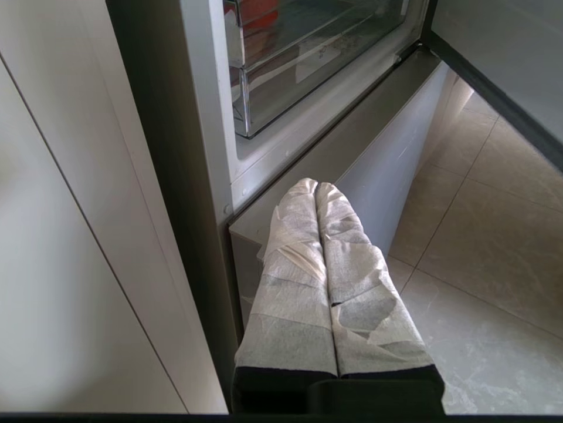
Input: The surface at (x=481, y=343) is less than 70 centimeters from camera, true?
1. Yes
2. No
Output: 2. No
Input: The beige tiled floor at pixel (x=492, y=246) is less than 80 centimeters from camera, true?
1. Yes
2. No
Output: 2. No
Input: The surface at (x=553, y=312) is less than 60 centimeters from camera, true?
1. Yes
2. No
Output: 2. No
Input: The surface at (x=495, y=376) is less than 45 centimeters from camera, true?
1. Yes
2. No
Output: 2. No
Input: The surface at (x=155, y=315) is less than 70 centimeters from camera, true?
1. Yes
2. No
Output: 1. Yes
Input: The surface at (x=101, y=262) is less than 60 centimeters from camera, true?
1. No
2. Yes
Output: 2. Yes
